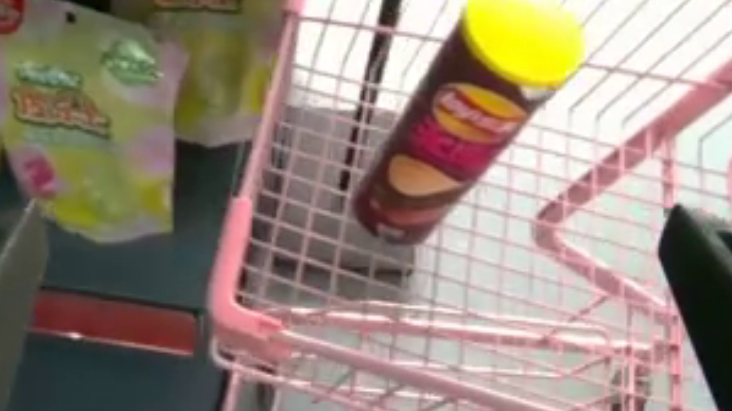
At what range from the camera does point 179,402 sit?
0.982 meters

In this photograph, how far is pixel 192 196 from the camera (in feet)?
2.247

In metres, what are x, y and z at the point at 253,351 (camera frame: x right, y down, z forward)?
(-0.057, 0.074, 0.397)

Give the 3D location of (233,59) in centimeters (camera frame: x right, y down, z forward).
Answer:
(-10.8, -11.7, 65.5)

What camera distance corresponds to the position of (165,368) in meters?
0.998

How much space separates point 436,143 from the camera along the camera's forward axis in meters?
0.489

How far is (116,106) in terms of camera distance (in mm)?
537

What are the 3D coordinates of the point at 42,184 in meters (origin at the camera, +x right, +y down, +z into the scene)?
(-0.250, -0.016, 0.606)

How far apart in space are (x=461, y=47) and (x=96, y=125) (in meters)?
0.269

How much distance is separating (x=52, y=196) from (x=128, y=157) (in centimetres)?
9.0

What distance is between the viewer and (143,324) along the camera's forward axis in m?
0.635

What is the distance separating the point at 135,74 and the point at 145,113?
0.027 meters

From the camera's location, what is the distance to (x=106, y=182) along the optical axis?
59.3cm

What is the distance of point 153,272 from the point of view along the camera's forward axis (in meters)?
0.645

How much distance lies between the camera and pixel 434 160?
0.501 metres
